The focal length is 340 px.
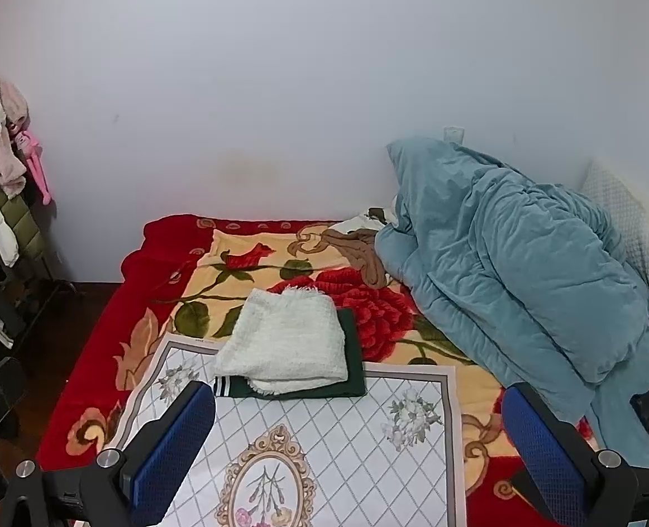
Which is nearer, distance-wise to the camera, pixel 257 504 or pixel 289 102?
pixel 257 504

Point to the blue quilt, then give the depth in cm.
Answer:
(517, 269), 82.7 cm

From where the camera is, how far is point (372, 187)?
1.363m

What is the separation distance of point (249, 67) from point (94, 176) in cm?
92.3

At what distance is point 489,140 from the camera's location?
3.906 feet

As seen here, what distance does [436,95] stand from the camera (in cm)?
111.6

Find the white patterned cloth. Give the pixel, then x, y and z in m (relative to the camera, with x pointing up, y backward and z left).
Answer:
(338, 470), at (-0.448, -0.660, -0.023)

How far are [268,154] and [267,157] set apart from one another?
12 millimetres

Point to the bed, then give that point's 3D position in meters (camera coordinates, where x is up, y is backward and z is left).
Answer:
(98, 353), at (-0.256, -0.872, 0.695)

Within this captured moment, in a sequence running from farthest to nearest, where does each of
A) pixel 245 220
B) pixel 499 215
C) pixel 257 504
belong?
pixel 245 220 → pixel 499 215 → pixel 257 504

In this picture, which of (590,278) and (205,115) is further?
(205,115)

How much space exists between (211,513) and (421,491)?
1.499 ft

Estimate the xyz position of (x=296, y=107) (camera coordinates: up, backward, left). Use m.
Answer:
(0.573, -1.187, 0.110)

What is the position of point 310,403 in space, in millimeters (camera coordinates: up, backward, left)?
(-338, -797, 39)

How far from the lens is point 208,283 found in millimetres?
1148

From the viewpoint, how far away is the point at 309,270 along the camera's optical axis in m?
1.212

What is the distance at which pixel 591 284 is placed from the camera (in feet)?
2.296

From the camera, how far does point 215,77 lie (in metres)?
1.119

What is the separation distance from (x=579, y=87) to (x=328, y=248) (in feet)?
4.032

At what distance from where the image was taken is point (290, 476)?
0.646 metres
